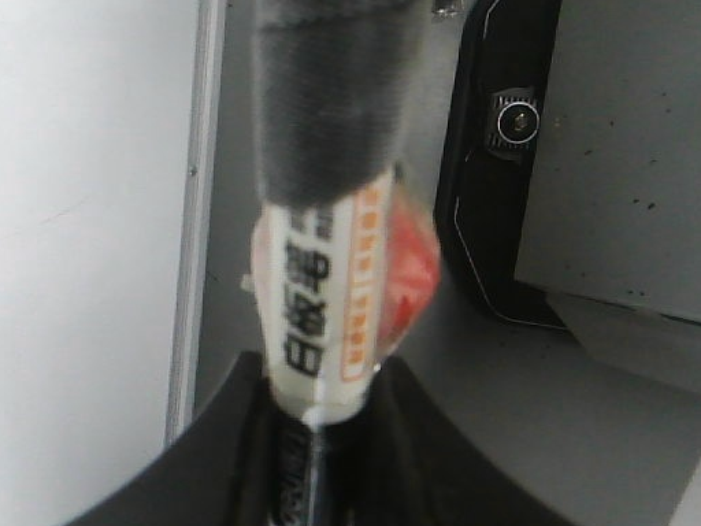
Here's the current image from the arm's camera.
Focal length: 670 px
Between point 29,76 and point 336,33, which is nearer the lens?
Point 336,33
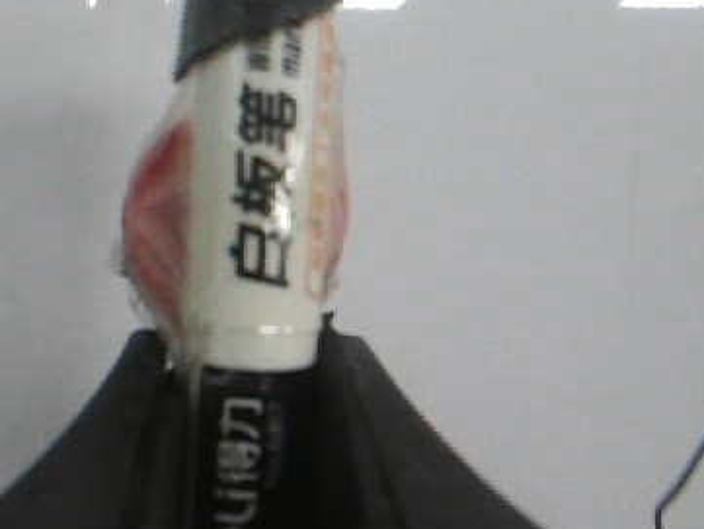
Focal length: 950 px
Between point 589,20 and point 96,524, which is nearer the lens?
Point 96,524
